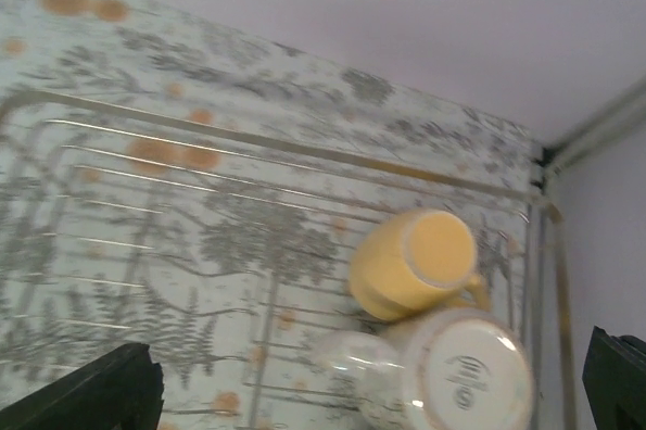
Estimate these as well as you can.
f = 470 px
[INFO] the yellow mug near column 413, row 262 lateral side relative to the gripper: right
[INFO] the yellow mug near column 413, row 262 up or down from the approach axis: down
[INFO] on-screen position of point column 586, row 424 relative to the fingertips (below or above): below
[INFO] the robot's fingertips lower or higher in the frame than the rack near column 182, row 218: lower
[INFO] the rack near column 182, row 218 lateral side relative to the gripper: left
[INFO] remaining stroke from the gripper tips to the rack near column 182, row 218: 278 mm
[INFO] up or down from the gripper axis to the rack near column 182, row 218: down
